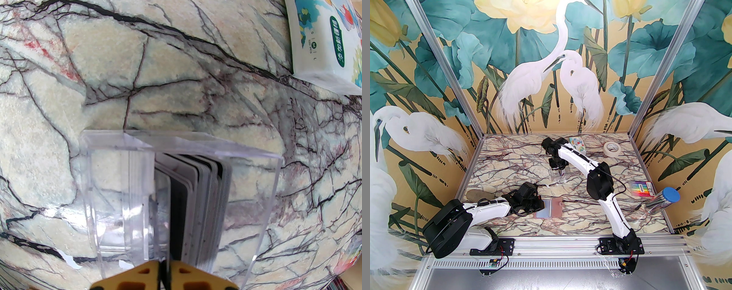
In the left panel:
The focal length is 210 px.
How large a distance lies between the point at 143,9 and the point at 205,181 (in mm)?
131

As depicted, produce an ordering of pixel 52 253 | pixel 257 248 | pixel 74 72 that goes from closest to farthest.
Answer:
pixel 74 72 → pixel 52 253 → pixel 257 248

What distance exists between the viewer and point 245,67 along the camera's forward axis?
0.498ft

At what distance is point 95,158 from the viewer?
0.142 meters

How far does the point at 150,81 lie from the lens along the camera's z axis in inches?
5.51

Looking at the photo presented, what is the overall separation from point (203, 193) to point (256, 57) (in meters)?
0.125

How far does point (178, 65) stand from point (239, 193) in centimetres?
11.7

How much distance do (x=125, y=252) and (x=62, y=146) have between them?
0.107 m

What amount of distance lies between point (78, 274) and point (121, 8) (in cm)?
24.8

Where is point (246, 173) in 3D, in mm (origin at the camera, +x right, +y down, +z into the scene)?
(56, 24, 168)

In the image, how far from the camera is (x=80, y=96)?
132 mm

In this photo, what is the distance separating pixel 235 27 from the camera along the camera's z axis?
14.4 cm

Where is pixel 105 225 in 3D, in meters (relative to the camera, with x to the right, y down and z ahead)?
(-0.062, 0.067, 0.152)

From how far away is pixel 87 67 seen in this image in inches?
5.07

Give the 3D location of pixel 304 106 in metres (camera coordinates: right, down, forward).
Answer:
(0.122, -0.039, 0.170)

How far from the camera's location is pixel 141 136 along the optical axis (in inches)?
5.44

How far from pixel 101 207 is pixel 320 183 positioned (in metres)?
0.232

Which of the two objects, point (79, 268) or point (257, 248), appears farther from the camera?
point (257, 248)

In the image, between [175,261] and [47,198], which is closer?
[175,261]

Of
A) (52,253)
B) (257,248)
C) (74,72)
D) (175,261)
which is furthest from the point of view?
(257,248)

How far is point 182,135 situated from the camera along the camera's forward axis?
0.496 feet

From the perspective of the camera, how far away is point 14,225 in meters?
0.135

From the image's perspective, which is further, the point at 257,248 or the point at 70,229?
the point at 257,248
